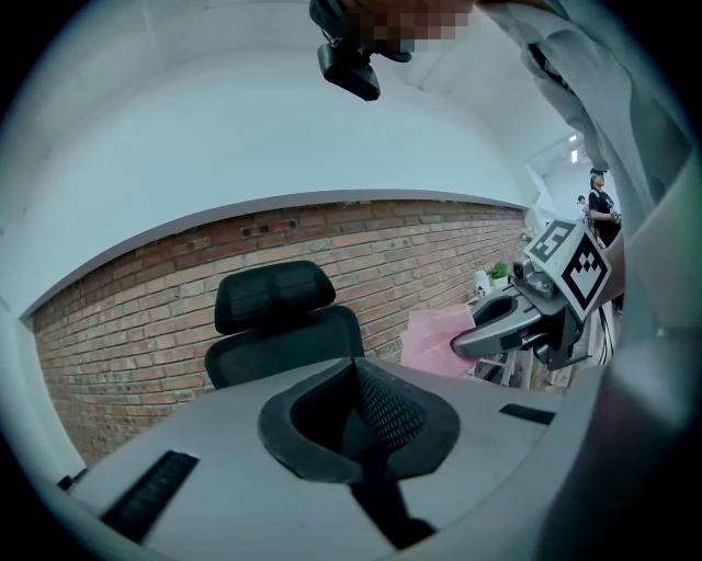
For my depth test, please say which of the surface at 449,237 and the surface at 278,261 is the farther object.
the surface at 449,237
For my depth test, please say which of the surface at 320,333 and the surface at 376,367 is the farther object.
the surface at 320,333
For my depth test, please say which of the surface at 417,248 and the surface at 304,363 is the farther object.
the surface at 417,248
